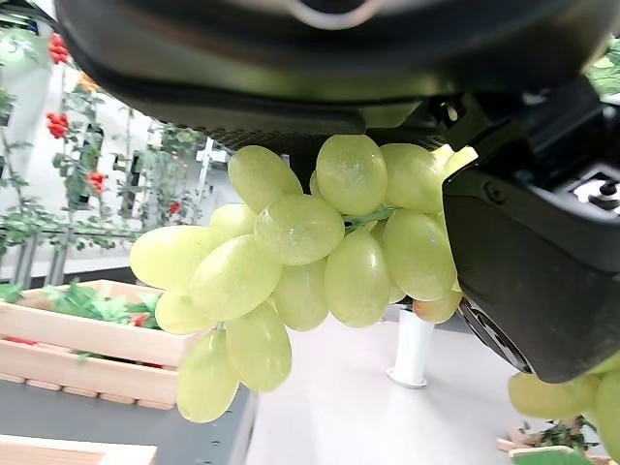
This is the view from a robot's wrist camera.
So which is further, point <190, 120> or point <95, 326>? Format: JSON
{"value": "point <95, 326>"}

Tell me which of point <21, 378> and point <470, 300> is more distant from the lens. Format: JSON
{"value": "point <21, 378>"}

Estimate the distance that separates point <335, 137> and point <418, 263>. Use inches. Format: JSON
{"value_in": 1.6}

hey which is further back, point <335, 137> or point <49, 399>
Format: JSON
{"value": "point <49, 399>"}

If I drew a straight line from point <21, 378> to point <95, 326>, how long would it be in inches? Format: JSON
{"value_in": 6.2}

